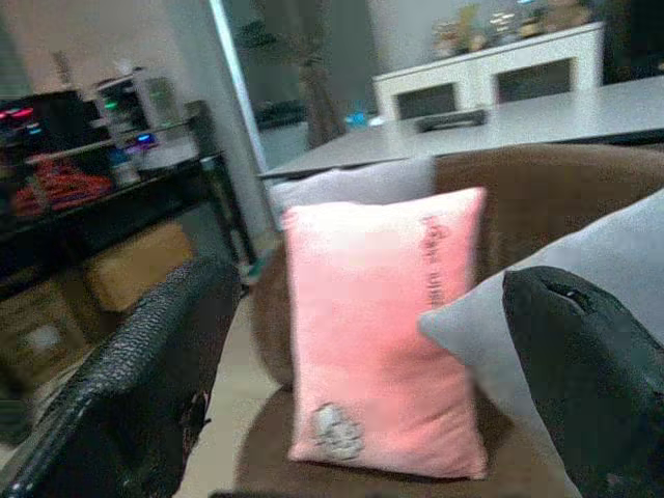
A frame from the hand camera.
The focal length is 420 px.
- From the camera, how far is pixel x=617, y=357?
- 6 cm.
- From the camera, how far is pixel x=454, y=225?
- 55 cm.
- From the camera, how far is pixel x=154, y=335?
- 6 cm.
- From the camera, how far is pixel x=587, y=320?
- 7 cm.
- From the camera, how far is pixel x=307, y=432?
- 62 cm.
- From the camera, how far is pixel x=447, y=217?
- 55 cm.
